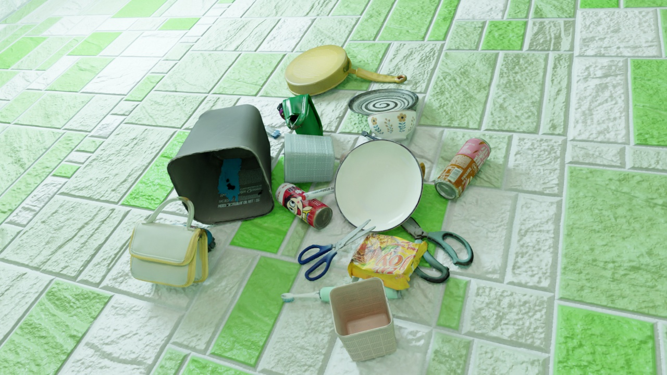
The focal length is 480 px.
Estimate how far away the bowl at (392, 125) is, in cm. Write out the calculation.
Edges: (368, 125), (416, 122)
Physical size across the view ≈ 11.1 cm
Apparent size = √((416 − 368)² + (125 − 122)²) = 48 px
Depth = focal length × physical size ÷ apparent size = 480 × 11.1 ÷ 48 = 111.0 cm
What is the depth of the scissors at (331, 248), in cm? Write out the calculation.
Edges: (305, 278), (369, 219)
Physical size across the view ≈ 17.0 cm
Apparent size = √((369 − 305)² + (278 − 219)²) = 87 px
Depth = focal length × physical size ÷ apparent size = 480 × 17.0 ÷ 87 = 93.8 cm
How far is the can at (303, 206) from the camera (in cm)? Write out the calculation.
Edges: (277, 188), (329, 222)
Physical size across the view ≈ 13.4 cm
Apparent size = √((329 − 277)² + (222 − 188)²) = 62 px
Depth = focal length × physical size ÷ apparent size = 480 × 13.4 ÷ 62 = 103.7 cm
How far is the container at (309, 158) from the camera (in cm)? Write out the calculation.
Edges: (284, 158), (335, 158)
Physical size across the view ≈ 11.5 cm
Apparent size = 335 − 284 = 51 px
Depth = focal length × physical size ÷ apparent size = 480 × 11.5 ÷ 51 = 108.2 cm
